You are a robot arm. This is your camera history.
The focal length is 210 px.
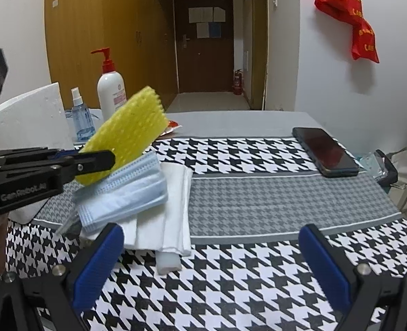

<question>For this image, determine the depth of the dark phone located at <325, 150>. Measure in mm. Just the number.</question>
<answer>324</answer>
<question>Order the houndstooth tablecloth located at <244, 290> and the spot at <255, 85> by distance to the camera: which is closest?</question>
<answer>houndstooth tablecloth located at <244, 290></answer>
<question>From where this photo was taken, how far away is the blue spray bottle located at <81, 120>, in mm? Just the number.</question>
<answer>423</answer>
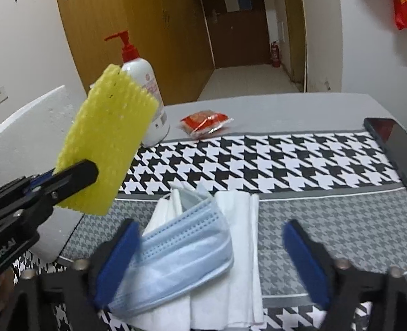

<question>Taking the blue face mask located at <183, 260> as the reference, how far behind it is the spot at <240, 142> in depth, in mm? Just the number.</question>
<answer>194</answer>
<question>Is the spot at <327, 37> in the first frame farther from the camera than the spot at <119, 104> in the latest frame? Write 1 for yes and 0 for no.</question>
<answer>1</answer>
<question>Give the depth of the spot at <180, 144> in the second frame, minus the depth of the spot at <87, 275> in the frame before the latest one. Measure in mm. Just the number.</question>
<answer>272</answer>
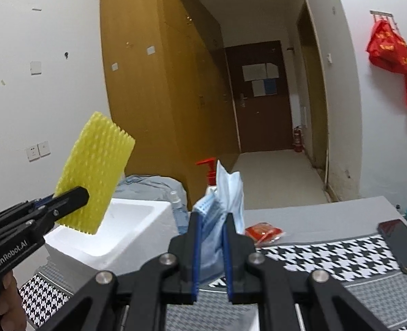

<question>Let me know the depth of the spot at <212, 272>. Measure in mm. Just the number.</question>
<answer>107</answer>
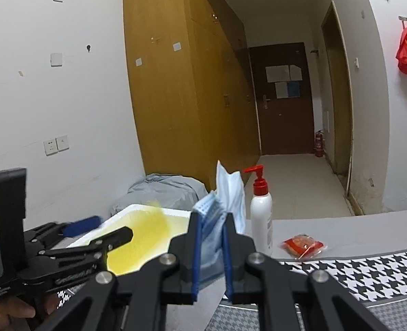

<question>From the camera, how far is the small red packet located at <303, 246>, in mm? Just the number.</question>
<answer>373</answer>
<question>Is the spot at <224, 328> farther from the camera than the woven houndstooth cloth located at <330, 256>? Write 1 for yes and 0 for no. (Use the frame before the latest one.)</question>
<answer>0</answer>
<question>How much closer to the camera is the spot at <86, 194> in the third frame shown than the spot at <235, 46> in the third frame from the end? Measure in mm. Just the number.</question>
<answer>3084</answer>
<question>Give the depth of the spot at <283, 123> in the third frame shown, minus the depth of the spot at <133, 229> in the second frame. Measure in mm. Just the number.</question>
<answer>3516</answer>
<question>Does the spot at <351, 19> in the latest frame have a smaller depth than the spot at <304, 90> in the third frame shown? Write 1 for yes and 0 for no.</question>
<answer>1</answer>
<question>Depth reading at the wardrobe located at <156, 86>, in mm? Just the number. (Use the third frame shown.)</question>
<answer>1436</answer>
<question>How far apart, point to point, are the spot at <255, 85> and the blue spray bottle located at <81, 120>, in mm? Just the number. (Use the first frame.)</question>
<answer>2612</answer>
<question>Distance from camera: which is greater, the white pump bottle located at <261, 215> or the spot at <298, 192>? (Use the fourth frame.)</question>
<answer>spot at <298, 192></answer>
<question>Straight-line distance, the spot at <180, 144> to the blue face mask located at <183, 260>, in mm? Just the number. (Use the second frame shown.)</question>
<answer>244</answer>
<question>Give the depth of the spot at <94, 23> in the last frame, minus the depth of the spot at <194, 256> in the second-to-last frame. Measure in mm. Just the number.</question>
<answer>1061</answer>
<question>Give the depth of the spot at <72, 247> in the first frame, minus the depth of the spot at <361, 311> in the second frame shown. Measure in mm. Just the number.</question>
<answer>96</answer>
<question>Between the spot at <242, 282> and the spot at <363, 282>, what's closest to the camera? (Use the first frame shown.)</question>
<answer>spot at <363, 282></answer>
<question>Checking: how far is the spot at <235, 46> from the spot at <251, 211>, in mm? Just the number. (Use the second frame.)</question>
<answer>3779</answer>
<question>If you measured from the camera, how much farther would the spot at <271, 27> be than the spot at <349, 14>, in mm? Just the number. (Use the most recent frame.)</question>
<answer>2047</answer>
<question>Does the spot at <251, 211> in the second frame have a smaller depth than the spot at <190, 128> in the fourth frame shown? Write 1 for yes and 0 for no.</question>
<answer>1</answer>
